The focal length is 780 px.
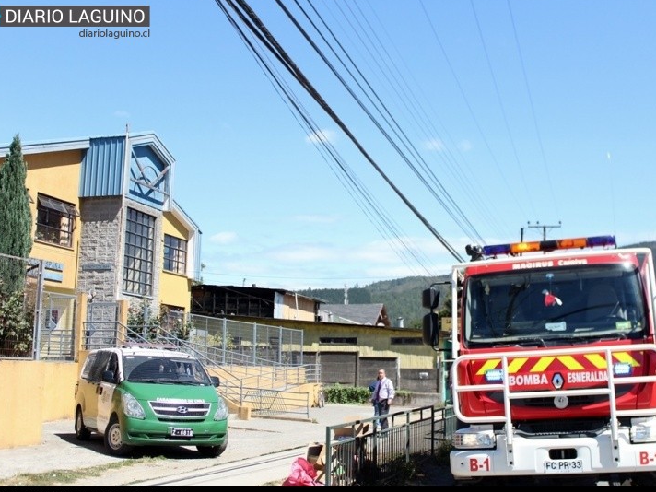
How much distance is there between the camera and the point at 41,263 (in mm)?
15624

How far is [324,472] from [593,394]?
324 centimetres

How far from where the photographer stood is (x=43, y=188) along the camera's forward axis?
1066 inches

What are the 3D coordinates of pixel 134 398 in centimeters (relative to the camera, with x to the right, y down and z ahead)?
(-338, 267, 1361)

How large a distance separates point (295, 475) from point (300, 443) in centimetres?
834

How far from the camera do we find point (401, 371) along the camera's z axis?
40.4 m

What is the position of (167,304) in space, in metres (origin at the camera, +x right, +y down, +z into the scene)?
(-6.82, 2.48, 32.96)

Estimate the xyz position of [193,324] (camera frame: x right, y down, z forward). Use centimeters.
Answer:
(-516, 303, 2990)

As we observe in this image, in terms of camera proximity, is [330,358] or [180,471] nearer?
[180,471]

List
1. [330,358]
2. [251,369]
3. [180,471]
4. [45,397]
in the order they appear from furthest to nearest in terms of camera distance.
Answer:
1. [330,358]
2. [251,369]
3. [45,397]
4. [180,471]

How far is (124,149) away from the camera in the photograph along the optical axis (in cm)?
2890

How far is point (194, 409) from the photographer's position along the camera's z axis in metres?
13.9

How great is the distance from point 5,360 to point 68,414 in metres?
6.57

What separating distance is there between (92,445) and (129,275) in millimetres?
15050

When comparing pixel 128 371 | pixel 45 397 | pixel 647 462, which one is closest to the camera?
pixel 647 462

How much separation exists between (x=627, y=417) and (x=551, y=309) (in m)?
1.48

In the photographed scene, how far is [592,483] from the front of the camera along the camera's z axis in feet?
30.2

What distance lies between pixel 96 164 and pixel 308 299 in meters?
30.1

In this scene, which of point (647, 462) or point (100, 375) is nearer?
point (647, 462)

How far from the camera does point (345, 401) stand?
36737 mm

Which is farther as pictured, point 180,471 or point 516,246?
point 180,471

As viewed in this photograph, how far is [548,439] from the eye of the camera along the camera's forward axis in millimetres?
8363

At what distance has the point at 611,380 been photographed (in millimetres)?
8247
